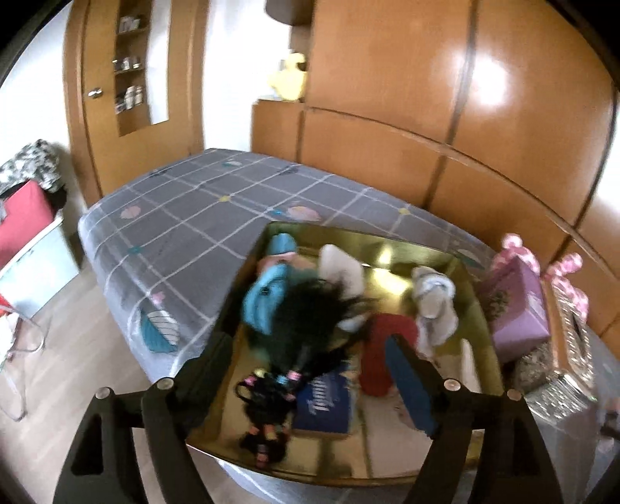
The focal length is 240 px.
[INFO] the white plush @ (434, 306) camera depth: 0.241 m
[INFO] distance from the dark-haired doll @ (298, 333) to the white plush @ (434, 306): 0.163 m
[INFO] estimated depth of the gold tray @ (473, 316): 0.236 m
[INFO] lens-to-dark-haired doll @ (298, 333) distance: 0.179 m
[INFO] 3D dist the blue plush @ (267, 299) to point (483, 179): 0.519 m
